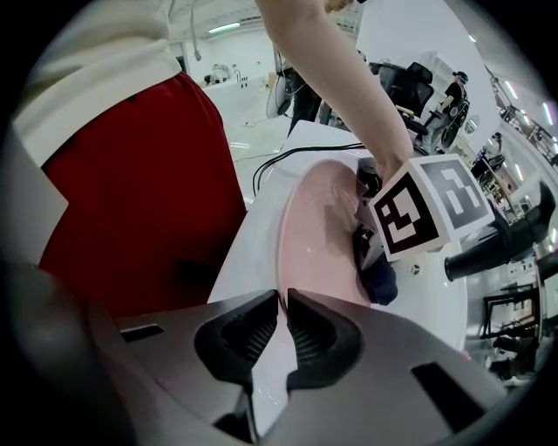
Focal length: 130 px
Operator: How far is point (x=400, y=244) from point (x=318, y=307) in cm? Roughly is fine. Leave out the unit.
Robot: 8
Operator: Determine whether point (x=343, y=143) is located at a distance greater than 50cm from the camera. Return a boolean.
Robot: False
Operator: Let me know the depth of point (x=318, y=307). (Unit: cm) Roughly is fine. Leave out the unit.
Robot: 7
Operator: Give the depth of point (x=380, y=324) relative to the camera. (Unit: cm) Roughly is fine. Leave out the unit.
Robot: 5
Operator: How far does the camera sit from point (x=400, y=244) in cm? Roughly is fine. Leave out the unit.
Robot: 9
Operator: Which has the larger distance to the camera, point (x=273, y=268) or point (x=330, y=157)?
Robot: point (x=330, y=157)
